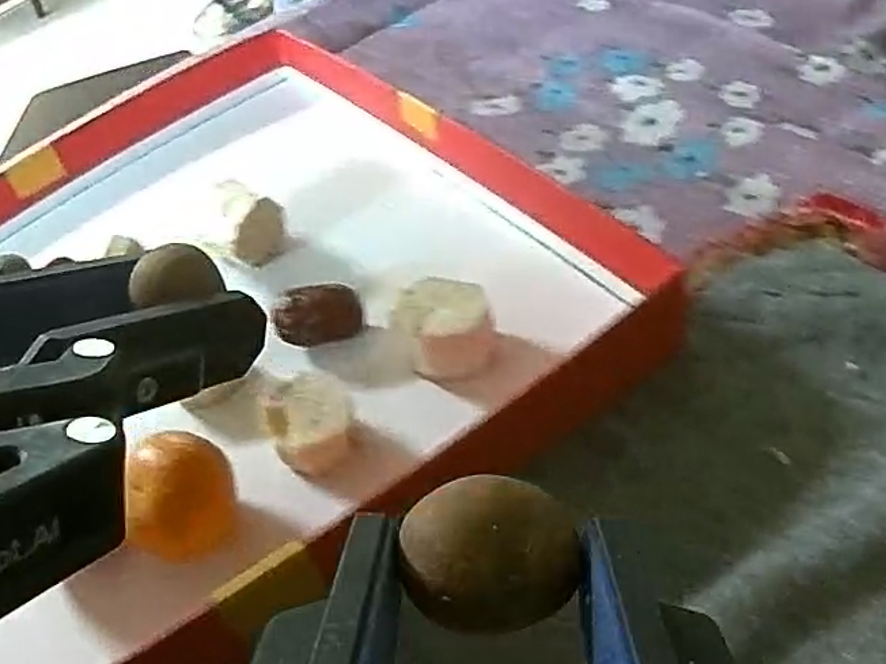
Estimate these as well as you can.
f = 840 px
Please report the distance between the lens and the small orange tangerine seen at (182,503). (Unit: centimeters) 19.5 centimeters
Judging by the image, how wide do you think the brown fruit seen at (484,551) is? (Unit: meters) 0.025 meters
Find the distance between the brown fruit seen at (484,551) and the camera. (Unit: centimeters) 11.0 centimeters
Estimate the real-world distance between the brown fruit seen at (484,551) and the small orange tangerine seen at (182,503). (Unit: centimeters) 11.4 centimeters
